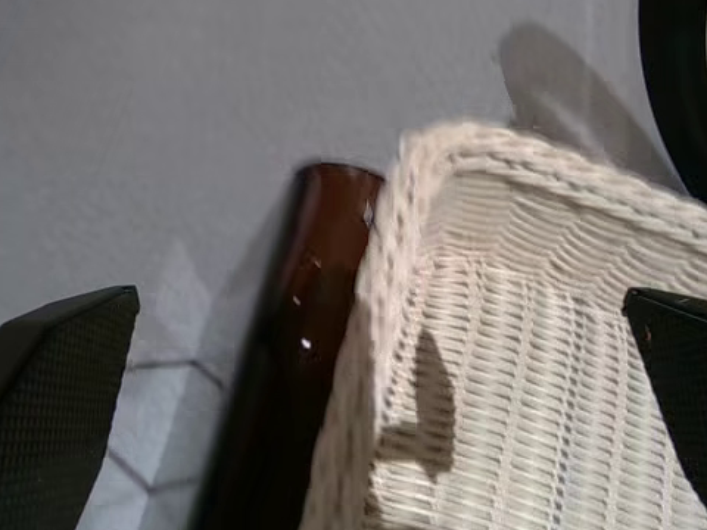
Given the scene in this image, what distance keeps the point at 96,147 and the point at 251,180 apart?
0.171 metres

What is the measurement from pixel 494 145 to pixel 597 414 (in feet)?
0.420

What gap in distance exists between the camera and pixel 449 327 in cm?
23.9

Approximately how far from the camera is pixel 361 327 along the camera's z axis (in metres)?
0.179

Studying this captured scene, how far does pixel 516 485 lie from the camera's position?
235mm

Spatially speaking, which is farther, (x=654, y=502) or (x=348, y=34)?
(x=348, y=34)

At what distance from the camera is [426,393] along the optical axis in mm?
231

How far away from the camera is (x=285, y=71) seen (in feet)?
2.194

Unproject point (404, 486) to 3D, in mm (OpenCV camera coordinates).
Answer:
(19, 84, 221)

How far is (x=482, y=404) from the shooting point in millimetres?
238

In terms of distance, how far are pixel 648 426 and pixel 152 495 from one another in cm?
43.4

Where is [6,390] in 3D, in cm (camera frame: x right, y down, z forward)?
(-4.3, 1.6, 6.8)

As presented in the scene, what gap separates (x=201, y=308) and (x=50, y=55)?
34.6 cm

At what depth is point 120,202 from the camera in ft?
1.944

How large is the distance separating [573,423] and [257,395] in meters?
0.132

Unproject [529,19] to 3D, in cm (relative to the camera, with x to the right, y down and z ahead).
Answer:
(22.8, -32.0, 75.4)

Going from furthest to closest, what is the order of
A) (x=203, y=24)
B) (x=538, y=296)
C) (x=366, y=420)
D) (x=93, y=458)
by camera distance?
(x=203, y=24)
(x=538, y=296)
(x=366, y=420)
(x=93, y=458)

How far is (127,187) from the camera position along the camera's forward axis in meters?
0.598

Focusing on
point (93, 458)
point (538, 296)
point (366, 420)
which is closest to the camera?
point (93, 458)

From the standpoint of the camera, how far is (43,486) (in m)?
0.075

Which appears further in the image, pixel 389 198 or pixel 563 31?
pixel 563 31

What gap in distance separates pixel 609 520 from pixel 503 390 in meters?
0.068
